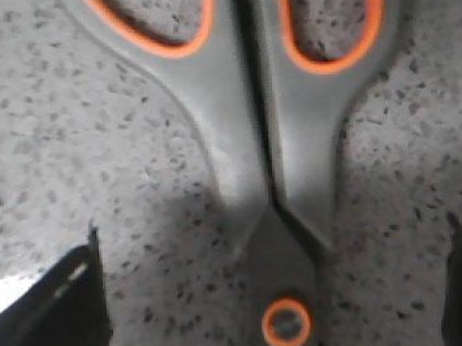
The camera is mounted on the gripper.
(1) fingers to the scissors how far
Use centimeters. Leave out the unit.
Solution: 3.5
